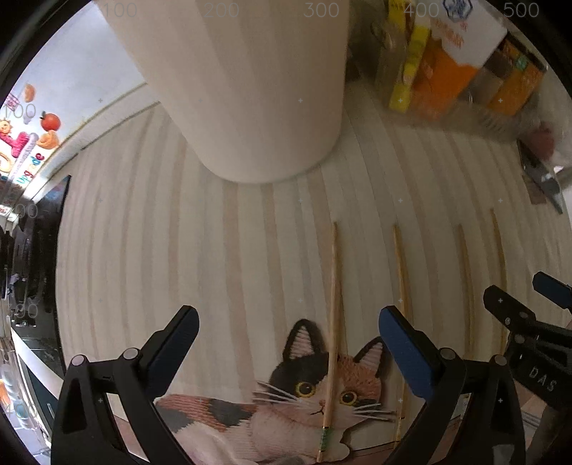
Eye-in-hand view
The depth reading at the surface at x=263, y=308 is 14.8 cm.
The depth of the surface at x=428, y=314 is 13.2 cm.
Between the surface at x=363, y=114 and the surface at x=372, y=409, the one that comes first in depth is the surface at x=372, y=409.
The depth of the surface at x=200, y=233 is 16.5 cm.
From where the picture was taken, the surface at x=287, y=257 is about 15.3 cm away.
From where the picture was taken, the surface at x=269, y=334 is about 14.4 cm away.
